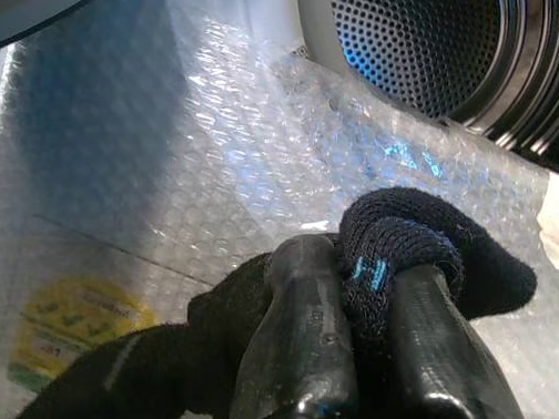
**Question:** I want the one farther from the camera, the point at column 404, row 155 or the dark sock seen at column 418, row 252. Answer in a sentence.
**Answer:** Between the point at column 404, row 155 and the dark sock seen at column 418, row 252, the one lying at greater depth is the point at column 404, row 155.

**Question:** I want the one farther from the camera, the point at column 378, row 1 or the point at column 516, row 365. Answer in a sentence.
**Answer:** Between the point at column 378, row 1 and the point at column 516, row 365, the one lying at greater depth is the point at column 378, row 1.

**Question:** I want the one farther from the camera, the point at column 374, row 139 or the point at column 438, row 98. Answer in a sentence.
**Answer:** Between the point at column 374, row 139 and the point at column 438, row 98, the one lying at greater depth is the point at column 438, row 98.

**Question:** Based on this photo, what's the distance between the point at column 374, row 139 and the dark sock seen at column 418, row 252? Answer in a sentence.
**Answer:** The distance of the point at column 374, row 139 from the dark sock seen at column 418, row 252 is about 14.2 centimeters.

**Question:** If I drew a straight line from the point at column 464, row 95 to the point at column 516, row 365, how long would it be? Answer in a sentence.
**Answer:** Measured point to point, the point at column 464, row 95 and the point at column 516, row 365 are 58.7 centimeters apart.

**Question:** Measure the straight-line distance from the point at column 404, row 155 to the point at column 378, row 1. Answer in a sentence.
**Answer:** The actual distance between the point at column 404, row 155 and the point at column 378, row 1 is close to 58.7 centimeters.

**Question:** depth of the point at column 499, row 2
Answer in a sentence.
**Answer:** Measured from the camera, the point at column 499, row 2 is 69.2 centimeters away.

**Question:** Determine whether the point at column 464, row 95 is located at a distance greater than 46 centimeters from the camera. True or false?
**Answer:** True.

